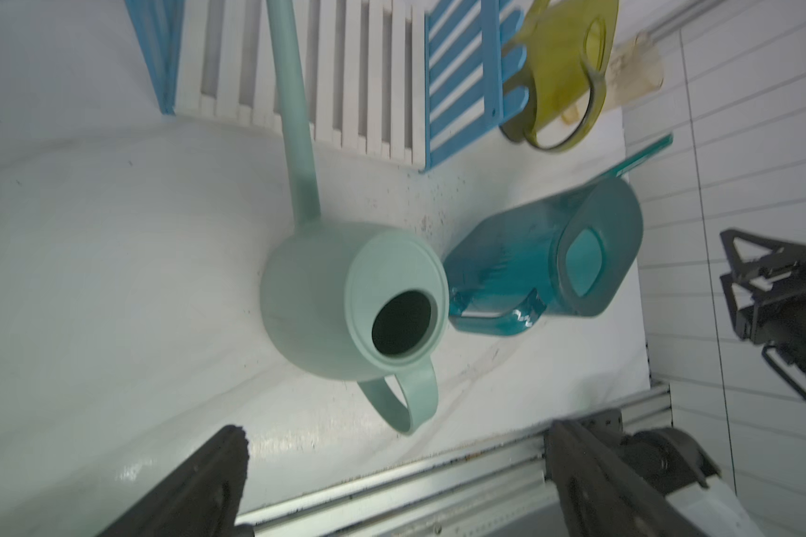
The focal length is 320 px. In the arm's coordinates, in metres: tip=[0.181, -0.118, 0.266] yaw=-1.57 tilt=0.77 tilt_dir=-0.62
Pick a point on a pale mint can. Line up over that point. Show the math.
Pale mint can: pixel (349, 305)
Going straight down, the gripper lands at: (257, 339)
Offset right in the image ≈ 0.027 m
Offset up in the image ≈ 0.034 m
Image right, in the arm's axes = (cos(yaw), sin(yaw)) = (cos(-1.57), sin(-1.57)) = (0.001, -1.000)
Image up, in the arm's axes = (-sin(yaw), cos(yaw)) = (1.000, 0.001)
Move = offset right × image right + offset up × image up = 0.027 × (0.001, -1.000) + 0.034 × (1.000, 0.001) = (0.034, -0.027) m
Goal = tip + move = (0.181, -0.118) + (0.034, -0.027) = (0.215, -0.145) m
Length of the move = √(0.034² + (-0.027)²) = 0.043 m
Lined up before moving (within 0.02 m)? 0.043 ≥ 0.02, so no
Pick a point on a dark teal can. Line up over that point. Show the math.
Dark teal can: pixel (556, 255)
Going straight down, the gripper lands at: (257, 339)
Offset right in the image ≈ 0.217 m
Offset up in the image ≈ 0.072 m
Image right, in the arm's axes = (cos(yaw), sin(yaw)) = (cos(-1.57), sin(-1.57)) = (0.001, -1.000)
Image up, in the arm's axes = (-sin(yaw), cos(yaw)) = (1.000, 0.001)
Move = offset right × image right + offset up × image up = 0.217 × (0.001, -1.000) + 0.072 × (1.000, 0.001) = (0.072, -0.217) m
Goal = tip + move = (0.181, -0.118) + (0.072, -0.217) = (0.253, -0.335) m
Length of the move = √(0.072² + (-0.217)²) = 0.229 m
Lined up before moving (within 0.02 m)? 0.229 ≥ 0.02, so no
